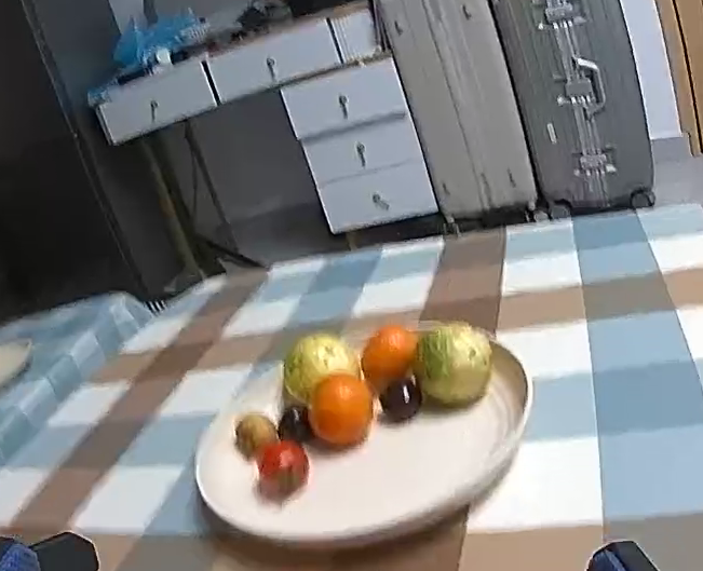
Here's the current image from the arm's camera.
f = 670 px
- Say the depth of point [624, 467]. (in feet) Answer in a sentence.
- The range from the camera to point [624, 467] is 1.0 feet.
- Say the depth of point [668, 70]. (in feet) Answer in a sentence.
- The range from the camera to point [668, 70] is 6.7 feet.
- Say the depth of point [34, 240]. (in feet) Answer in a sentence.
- The range from the camera to point [34, 240] is 7.5 feet.
